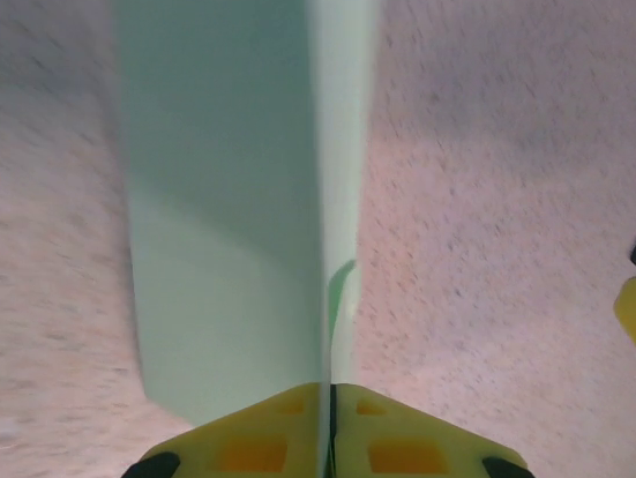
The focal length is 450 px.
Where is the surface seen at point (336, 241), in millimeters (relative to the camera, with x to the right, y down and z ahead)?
(11, 2, 258)

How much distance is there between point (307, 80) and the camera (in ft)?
0.81

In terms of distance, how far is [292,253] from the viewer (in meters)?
0.24

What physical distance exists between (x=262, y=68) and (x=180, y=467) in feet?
0.69

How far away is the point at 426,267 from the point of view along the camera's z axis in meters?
0.29

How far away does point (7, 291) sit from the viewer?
0.591ft

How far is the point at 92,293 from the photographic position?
195mm

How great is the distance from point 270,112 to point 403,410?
0.19 m

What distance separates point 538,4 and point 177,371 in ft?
1.18

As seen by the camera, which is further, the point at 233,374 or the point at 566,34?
the point at 566,34

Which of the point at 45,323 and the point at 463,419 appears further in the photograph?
the point at 463,419

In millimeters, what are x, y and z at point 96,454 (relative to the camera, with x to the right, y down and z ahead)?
(-97, 95, 197)

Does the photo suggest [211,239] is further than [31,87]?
Yes

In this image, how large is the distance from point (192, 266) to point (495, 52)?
0.26 metres

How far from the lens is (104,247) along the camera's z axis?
197 millimetres

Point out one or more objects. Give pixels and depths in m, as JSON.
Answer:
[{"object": "pale green paper sheet", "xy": [232, 195], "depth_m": 0.226}]

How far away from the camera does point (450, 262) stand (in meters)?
0.30

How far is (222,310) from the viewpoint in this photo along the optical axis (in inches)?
8.82
